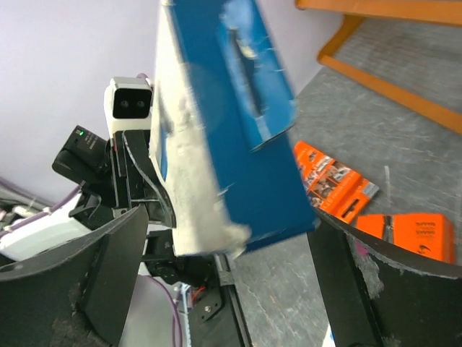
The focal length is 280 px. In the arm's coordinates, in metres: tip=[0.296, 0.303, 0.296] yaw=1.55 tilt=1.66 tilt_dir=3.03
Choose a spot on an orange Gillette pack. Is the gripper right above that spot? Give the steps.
Orange Gillette pack: pixel (337, 189)
Where the gripper would land: (426, 341)
Offset right in the image ≈ -0.017 m
Offset up in the image ≈ 0.208 m
Image right, in the arm's axes = (cos(yaw), sin(yaw)) = (cos(1.55), sin(1.55)) = (0.021, 1.000)
Image up, in the arm's axes = (-sin(yaw), cos(yaw)) = (-1.000, 0.021)
Move = offset right × image right + offset up × image up = -0.017 × (0.021, 1.000) + 0.208 × (-1.000, 0.021) = (-0.208, -0.013) m
Goal = tip + move = (0.296, 0.303) + (-0.208, -0.013) = (0.088, 0.290) m
Length of the move = √((-0.208)² + (-0.013)²) = 0.208 m
Lined up (within 0.02 m)? 0.208 ≥ 0.02, so no
